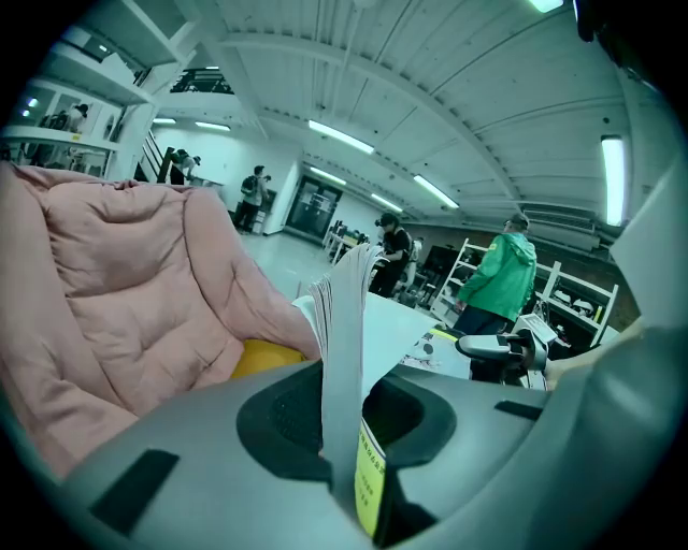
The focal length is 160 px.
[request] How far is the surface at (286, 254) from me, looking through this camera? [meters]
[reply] roughly 3.433 m
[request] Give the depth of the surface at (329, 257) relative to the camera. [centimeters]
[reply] roughly 491.1 cm
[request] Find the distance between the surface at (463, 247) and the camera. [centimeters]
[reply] roughly 310.3 cm
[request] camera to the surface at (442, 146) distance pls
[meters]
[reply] roughly 1.951 m
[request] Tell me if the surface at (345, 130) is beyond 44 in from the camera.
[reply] yes
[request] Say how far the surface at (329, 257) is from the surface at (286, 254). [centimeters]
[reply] roughly 169.9 cm
